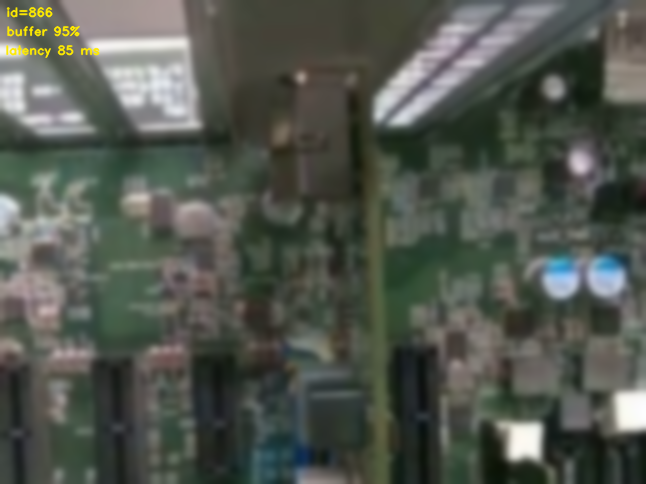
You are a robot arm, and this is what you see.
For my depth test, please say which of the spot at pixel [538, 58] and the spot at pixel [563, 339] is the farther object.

the spot at pixel [563, 339]

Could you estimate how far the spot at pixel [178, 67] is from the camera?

13.0 cm

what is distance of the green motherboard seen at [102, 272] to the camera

18.6 cm

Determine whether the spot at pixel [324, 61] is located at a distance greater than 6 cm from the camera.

yes

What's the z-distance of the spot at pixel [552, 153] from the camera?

19.8 cm

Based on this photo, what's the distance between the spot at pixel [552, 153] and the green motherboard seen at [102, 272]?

9.7 cm

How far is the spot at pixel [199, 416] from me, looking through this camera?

18.3 cm

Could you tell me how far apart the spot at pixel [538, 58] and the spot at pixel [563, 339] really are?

8.3 cm

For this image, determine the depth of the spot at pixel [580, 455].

18.3 cm

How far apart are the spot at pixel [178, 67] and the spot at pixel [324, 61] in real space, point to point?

2.2 cm

